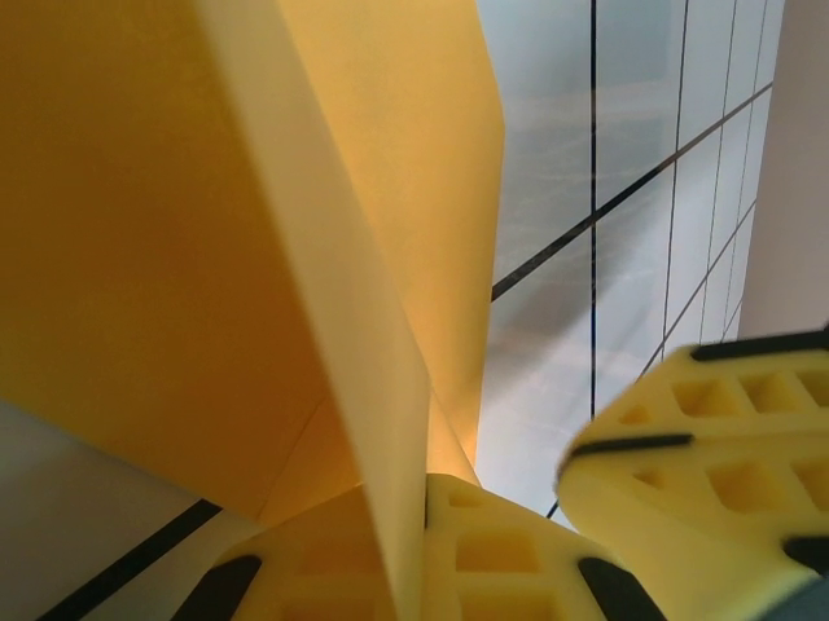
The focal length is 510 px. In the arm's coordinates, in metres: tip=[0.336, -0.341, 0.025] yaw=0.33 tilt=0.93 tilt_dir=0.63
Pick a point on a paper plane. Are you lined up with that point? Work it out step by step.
Paper plane: at (194, 234)
Going straight down, the gripper lands at: (365, 475)
Gap right in the image ≈ -0.034 m
Gap up in the image ≈ 0.050 m
Image right, in the arm's axes = (cos(yaw), sin(yaw)) = (cos(0.33), sin(0.33)) = (0.946, 0.324)
Image up, in the arm's axes = (-sin(yaw), cos(yaw)) = (-0.324, 0.946)
Move = gap right × image right + gap up × image up = -0.034 × (0.946, 0.324) + 0.050 × (-0.324, 0.946) = (-0.048, 0.036) m
New position = tip + move = (0.336, -0.341) + (-0.048, 0.036) = (0.288, -0.305) m
Distance to move = √((-0.048)² + 0.036²) = 0.060 m
Lined up (within 0.02 m)? 0.060 ≥ 0.02, so no
